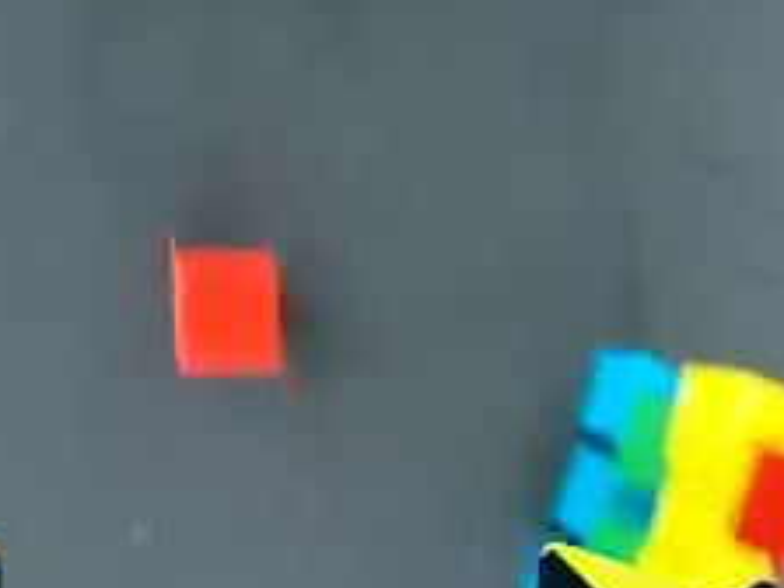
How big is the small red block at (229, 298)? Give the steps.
Physical size ~ 3.4 cm
Edge pixels: (229, 250), (229, 372)
Size in the image = 372 - 250 = 122 px
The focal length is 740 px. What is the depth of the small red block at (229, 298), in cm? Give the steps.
Depth = focal length * physical size / size in the image = 740 * 3.4 / 122 = 20.6 cm
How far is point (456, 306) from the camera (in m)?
0.247
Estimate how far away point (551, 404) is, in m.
0.252
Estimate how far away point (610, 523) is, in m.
0.221
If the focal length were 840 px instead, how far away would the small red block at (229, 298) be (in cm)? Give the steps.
Depth = focal length * physical size / size in the image = 840 * 3.4 / 122 = 23.4 cm
